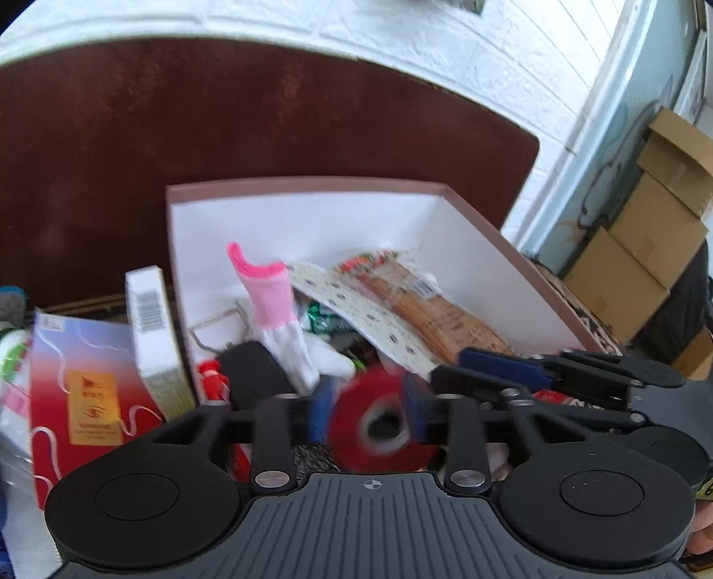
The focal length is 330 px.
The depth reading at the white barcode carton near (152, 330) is 0.131 m.
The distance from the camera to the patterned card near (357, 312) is 0.288 m.
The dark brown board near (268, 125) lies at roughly 0.228 m from the camera.
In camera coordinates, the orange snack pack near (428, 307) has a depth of 0.316 m.
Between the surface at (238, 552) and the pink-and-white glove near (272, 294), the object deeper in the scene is the pink-and-white glove near (272, 294).
